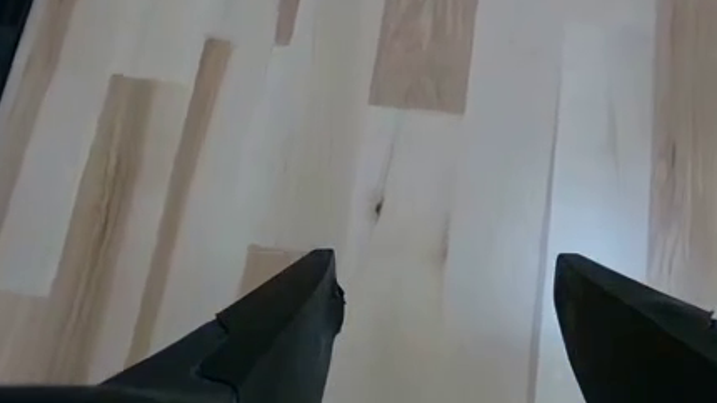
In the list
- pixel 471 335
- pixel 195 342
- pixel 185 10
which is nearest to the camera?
pixel 195 342

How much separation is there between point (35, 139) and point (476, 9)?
22.7cm

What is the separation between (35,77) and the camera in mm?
284

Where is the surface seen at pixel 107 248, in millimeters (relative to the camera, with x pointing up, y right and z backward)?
(-22, -115, -261)

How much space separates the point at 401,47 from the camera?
0.264m

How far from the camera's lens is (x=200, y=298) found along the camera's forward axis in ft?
0.823

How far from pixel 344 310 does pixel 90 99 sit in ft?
0.540

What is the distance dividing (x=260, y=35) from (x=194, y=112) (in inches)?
1.99

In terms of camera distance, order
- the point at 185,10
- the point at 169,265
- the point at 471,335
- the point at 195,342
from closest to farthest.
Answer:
1. the point at 195,342
2. the point at 471,335
3. the point at 169,265
4. the point at 185,10

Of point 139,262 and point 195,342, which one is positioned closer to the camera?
point 195,342

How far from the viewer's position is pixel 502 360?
22.9 centimetres

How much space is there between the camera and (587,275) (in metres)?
0.090

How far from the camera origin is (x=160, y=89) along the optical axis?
0.274 metres

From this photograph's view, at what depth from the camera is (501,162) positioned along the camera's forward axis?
0.246 m

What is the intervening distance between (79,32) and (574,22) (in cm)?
25.1

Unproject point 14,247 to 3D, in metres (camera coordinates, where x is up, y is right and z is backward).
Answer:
(-0.021, -0.161, -0.267)

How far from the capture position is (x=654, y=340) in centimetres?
7.1

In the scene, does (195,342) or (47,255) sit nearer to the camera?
(195,342)

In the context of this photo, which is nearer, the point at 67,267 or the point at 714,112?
the point at 714,112

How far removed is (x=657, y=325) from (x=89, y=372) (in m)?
0.246

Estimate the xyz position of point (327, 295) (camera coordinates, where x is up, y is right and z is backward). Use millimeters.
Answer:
(-16, -5, -97)

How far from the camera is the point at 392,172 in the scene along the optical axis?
0.252m

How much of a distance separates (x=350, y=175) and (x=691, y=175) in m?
0.155
